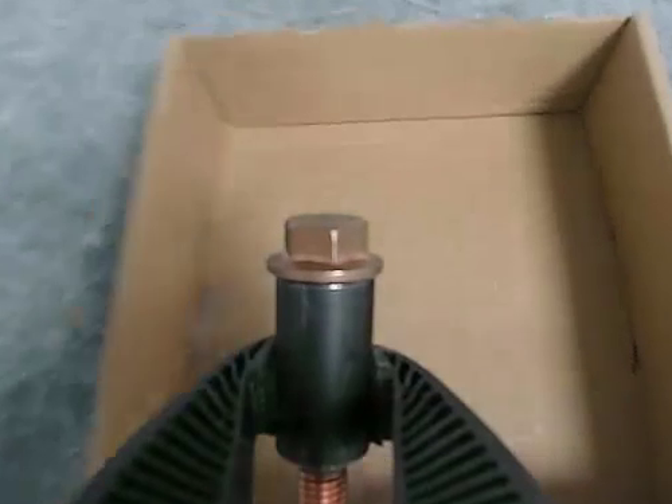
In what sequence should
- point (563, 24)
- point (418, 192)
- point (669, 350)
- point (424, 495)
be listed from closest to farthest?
1. point (424, 495)
2. point (669, 350)
3. point (563, 24)
4. point (418, 192)

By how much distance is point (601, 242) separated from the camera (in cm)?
21.1

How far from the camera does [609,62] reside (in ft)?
0.675

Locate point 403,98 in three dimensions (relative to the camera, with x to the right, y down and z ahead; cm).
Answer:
(2.6, -5.8, 22.6)

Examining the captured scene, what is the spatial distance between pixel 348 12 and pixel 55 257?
0.523ft

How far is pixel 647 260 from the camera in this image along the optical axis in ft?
0.603

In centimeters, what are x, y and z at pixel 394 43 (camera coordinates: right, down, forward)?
(1.9, -6.9, 19.9)

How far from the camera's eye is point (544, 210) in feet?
0.716

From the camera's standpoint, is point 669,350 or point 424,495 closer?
point 424,495

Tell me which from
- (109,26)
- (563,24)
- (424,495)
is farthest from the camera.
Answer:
(109,26)

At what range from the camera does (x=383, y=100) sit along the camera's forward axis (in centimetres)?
22.7

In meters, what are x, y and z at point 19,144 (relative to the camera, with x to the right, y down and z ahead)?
(-0.131, -0.045, 0.256)

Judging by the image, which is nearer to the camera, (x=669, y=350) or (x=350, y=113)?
(x=669, y=350)

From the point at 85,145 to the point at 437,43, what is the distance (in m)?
0.149

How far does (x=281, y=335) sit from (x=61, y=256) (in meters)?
0.150

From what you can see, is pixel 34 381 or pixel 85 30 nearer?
pixel 34 381

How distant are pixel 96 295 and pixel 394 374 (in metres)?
0.146

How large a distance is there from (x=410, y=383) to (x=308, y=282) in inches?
1.08

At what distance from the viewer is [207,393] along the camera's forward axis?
0.348ft

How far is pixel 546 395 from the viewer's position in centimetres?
19.2

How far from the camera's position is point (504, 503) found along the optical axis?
3.33 inches

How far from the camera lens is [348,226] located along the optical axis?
0.111 m

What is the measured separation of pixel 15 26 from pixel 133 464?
0.267 metres
